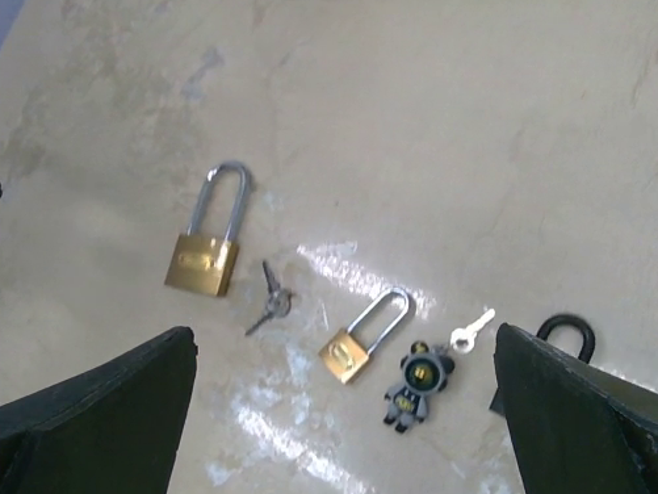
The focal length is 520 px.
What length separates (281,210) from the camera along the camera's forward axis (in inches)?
16.37

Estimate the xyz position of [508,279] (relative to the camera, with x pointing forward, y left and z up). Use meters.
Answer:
(0.326, -0.115, -0.021)

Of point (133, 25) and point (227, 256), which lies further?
point (133, 25)

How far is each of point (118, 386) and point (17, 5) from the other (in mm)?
762

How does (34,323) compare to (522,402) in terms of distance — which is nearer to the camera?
(522,402)

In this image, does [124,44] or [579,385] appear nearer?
[579,385]

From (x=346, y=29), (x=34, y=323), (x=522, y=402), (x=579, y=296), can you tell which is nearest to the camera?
(x=522, y=402)

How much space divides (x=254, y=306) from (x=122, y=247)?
15.9 cm

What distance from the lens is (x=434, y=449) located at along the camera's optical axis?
1.030 ft

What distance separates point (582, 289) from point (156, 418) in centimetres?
27.0

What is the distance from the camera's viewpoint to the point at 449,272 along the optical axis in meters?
0.344

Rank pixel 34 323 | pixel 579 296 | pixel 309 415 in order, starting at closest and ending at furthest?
1. pixel 579 296
2. pixel 309 415
3. pixel 34 323

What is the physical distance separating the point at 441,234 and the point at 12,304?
1.414 feet

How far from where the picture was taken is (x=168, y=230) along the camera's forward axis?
461 millimetres

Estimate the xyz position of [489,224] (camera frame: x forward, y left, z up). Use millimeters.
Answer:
(343, -107, 15)

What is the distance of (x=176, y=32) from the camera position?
0.535 meters

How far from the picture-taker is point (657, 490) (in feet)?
0.221

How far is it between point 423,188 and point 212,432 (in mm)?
239

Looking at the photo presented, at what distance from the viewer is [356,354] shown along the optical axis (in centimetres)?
34.4

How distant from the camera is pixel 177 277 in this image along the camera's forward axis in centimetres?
42.0

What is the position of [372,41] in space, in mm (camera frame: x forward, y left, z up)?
(429, -36, 167)

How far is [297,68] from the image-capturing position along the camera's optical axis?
1.487ft
